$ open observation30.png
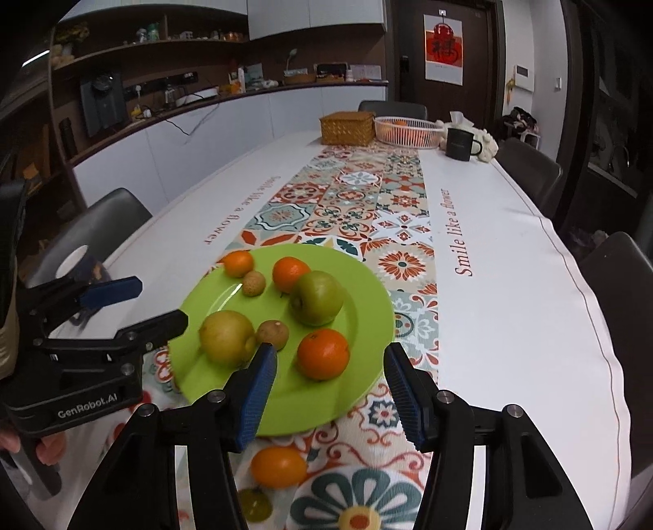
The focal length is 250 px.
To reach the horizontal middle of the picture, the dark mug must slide left.
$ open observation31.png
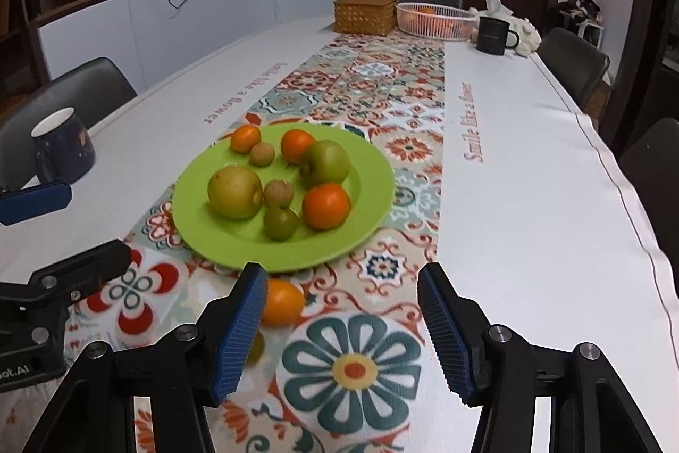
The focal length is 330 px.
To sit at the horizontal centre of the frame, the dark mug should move right.
